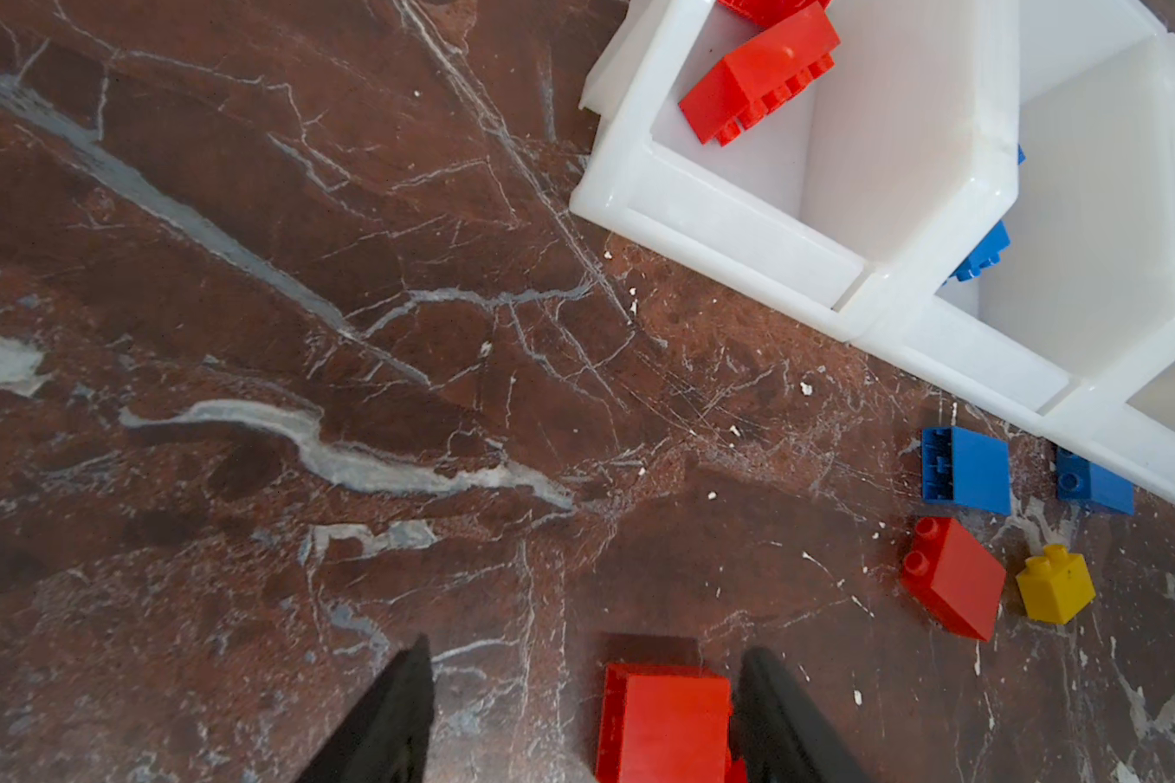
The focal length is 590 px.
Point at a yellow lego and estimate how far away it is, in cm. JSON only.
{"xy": [1057, 588], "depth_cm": 26.8}
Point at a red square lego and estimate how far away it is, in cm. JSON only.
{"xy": [665, 754], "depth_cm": 17.8}
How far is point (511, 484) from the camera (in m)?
0.19
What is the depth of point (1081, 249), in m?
0.27
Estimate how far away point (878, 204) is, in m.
0.22
